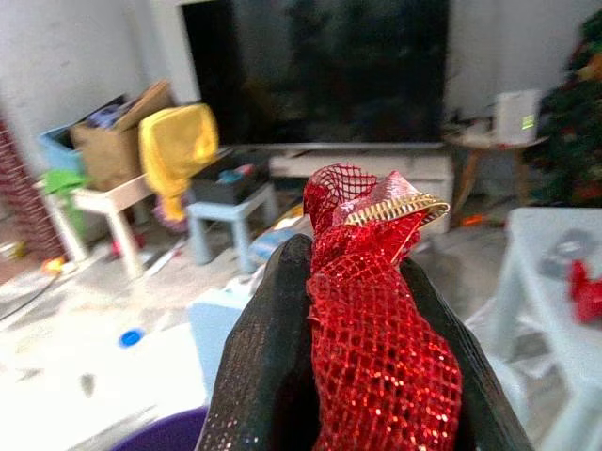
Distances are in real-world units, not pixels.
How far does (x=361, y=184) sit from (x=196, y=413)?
36.1cm

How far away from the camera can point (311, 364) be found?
0.186ft

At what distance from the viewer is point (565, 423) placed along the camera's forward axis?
1.829 feet

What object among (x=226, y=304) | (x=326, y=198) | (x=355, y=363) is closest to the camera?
(x=355, y=363)

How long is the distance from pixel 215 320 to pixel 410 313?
1.410ft

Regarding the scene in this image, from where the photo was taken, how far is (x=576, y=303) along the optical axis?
1.942 ft

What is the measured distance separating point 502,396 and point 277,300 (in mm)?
43

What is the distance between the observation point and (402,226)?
69 mm

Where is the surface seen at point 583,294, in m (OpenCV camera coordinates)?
(0.426, 0.111, 0.570)

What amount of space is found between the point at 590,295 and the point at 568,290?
6.4cm

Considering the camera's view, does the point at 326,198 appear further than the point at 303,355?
Yes

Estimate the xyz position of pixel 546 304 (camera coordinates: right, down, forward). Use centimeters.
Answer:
(40.0, 13.7, 61.5)

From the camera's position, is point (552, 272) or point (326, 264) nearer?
point (326, 264)

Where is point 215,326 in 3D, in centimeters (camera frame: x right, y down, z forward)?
(-10.1, 12.8, 46.1)

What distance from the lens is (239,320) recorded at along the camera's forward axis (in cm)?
6.9

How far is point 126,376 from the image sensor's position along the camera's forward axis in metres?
1.118

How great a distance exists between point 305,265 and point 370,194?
0.089 feet

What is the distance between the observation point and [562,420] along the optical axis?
56.2 cm

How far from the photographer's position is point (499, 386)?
0.068m

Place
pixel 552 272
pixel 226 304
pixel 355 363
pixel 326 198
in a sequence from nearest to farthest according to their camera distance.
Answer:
pixel 355 363 < pixel 326 198 < pixel 226 304 < pixel 552 272

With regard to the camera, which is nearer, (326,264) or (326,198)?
(326,264)

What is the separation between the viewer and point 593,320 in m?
0.569
